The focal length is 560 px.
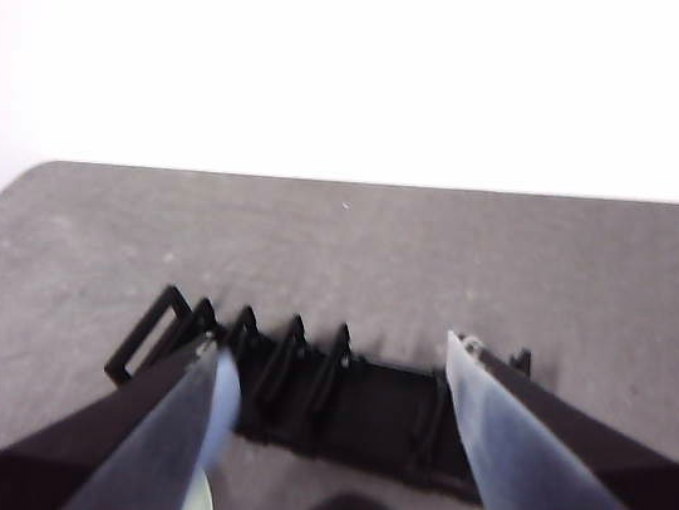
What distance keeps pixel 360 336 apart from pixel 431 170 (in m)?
0.274

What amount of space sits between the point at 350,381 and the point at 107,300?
14.68 inches

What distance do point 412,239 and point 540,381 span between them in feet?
0.815

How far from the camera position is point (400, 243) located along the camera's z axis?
0.738 m

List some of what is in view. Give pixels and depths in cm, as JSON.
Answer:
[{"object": "dark table", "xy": [584, 305], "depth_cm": 61.5}, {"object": "plate rack", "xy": [309, 386], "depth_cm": 59.0}]

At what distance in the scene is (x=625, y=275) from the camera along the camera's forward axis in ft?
2.077

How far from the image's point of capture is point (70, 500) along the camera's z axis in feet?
0.204

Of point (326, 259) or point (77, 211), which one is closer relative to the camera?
point (326, 259)

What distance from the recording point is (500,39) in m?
0.629

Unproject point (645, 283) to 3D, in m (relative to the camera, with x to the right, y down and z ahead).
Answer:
(0.335, 0.031, 0.622)

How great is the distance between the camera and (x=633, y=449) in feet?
0.272

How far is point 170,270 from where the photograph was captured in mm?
786

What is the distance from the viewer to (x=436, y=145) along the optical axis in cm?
75.5

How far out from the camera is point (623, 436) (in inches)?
3.44

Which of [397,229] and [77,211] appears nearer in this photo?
[397,229]

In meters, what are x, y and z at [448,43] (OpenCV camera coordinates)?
(0.127, -0.246, 0.652)

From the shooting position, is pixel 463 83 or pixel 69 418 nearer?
pixel 69 418

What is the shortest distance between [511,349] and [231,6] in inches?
21.16
